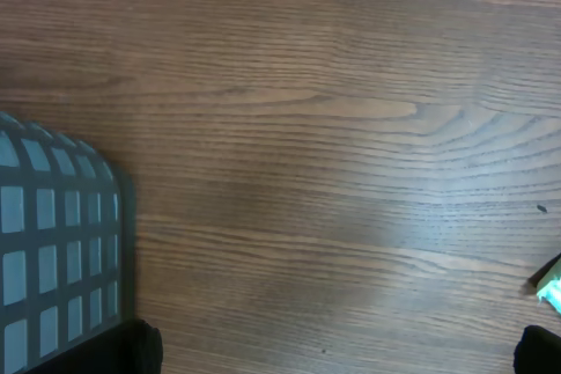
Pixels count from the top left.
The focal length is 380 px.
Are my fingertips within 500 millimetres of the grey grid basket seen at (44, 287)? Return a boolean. true
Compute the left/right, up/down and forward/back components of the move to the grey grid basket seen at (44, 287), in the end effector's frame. left by 166 millimetres, down by 63 millimetres, forward by 101 millimetres
